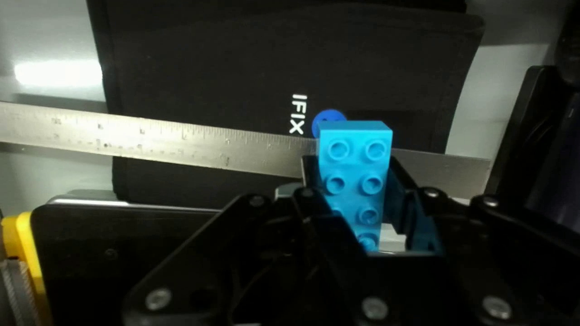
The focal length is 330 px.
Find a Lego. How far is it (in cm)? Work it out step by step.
Pixel: (355, 168)
Opposite edges: (321, 183), (384, 186)
Span in the image = √((384 − 321)² + (186 − 183)²) = 63 px
Actual span ≈ 2.9 cm
Depth = focal length × actual span ÷ span in the image = 330 × 2.9 ÷ 63 = 15.2 cm
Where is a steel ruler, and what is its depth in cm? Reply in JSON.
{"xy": [181, 142], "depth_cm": 19.5}
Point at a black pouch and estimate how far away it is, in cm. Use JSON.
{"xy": [226, 68], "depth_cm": 20.0}
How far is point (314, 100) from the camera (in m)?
0.205
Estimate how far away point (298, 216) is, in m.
0.112
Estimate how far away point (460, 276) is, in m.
0.076
